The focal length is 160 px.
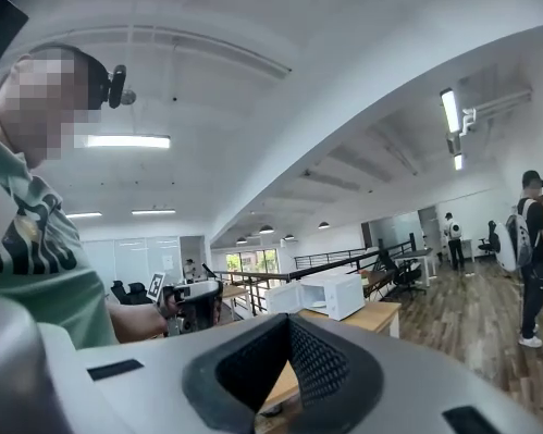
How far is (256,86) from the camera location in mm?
2177

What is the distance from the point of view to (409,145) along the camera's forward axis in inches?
126.83

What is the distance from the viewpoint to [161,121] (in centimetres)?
245.0

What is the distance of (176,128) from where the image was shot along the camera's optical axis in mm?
2714

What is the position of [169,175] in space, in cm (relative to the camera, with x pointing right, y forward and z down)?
(-276.1, 414.7, -115.0)

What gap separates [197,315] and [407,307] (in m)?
3.213

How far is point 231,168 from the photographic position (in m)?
3.548

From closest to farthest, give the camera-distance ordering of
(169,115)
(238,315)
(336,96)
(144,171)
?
(336,96) < (169,115) < (238,315) < (144,171)

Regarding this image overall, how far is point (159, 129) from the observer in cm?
262.3

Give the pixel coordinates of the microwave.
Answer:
(324,297)

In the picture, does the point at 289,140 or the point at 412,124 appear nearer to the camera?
the point at 289,140

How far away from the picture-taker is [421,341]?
1.088 meters

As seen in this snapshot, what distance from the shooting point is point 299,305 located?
1.219m

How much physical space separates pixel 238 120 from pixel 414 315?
4.352 meters

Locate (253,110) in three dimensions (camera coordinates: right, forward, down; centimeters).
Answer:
(-34.7, 264.3, -184.0)

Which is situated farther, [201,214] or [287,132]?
[201,214]

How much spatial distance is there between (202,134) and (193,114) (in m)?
0.523

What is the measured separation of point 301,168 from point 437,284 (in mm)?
3872
